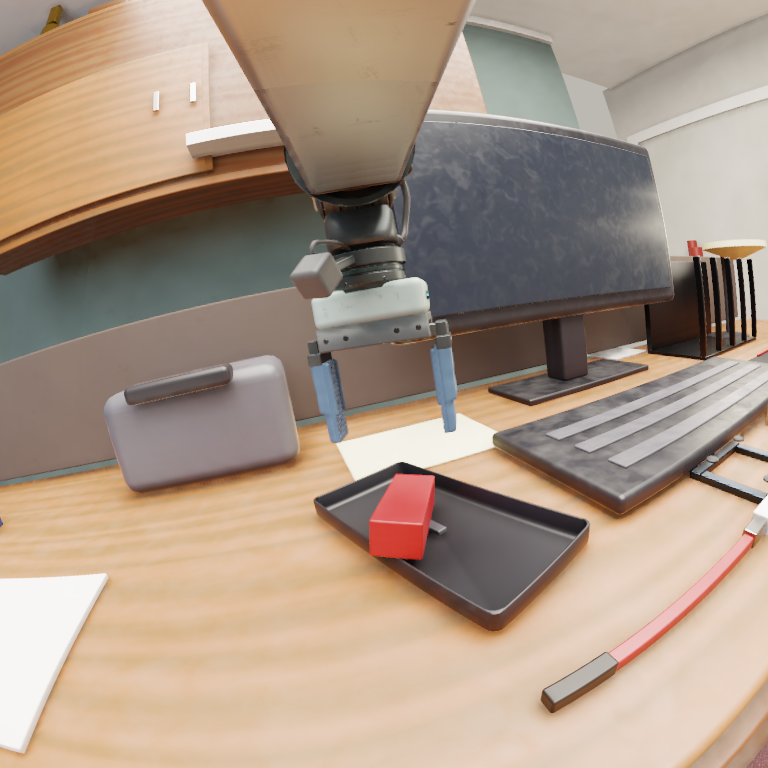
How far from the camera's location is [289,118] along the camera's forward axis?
107mm

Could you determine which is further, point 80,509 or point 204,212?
point 204,212

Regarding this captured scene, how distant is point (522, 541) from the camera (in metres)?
0.323

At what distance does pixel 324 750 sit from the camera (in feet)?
0.488

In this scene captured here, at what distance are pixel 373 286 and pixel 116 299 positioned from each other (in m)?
1.534

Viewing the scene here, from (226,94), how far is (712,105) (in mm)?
2938

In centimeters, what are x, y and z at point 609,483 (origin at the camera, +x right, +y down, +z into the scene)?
(22.9, 10.1, 33.8)

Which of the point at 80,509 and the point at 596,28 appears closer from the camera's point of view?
the point at 80,509

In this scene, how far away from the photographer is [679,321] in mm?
998

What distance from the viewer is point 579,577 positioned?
10.18 inches

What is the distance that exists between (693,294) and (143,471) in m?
1.604

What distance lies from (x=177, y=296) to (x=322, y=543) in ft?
4.536

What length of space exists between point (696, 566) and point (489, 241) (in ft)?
2.038

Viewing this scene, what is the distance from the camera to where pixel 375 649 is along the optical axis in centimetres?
23.1

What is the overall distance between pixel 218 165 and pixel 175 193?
15.0 cm

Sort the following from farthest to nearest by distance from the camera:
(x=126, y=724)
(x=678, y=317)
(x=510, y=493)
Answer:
(x=678, y=317)
(x=510, y=493)
(x=126, y=724)

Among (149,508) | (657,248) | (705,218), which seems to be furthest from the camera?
(705,218)

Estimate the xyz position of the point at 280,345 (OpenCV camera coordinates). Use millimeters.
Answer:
(-221, -82, 804)

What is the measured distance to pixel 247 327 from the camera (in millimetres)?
779

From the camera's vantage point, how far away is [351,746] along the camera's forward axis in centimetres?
15.1

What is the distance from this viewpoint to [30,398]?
2.131ft

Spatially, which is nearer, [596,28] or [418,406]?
[418,406]

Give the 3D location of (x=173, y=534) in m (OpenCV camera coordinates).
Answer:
(-0.275, 0.196, 0.427)
